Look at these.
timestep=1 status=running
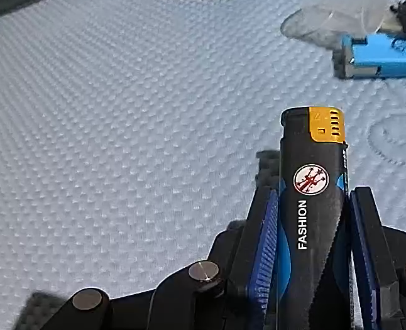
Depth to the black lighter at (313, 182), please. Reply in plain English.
The black lighter at (313, 182) sits about 0.119 m away.
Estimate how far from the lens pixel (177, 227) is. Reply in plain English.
It's about 0.161 m away.
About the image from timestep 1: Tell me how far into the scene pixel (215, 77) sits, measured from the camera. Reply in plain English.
I'd say 0.206 m.
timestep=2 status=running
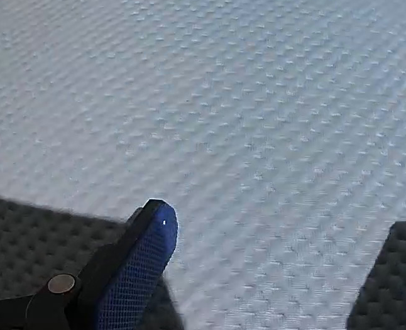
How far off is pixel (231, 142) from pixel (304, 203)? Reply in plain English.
Around 0.036 m, point to point.
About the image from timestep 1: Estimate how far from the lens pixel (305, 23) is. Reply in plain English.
0.215 m from the camera.
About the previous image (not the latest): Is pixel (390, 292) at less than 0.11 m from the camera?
yes
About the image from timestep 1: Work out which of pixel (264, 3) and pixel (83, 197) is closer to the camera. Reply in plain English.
Pixel (83, 197), I think.
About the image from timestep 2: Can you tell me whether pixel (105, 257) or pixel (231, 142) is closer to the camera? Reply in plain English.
That's pixel (105, 257).
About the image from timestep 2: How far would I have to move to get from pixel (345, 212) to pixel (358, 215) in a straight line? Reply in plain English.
About 0.005 m, straight-line.
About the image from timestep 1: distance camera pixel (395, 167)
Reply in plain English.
Depth: 0.148 m.
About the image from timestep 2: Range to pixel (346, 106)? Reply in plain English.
Roughly 0.148 m.
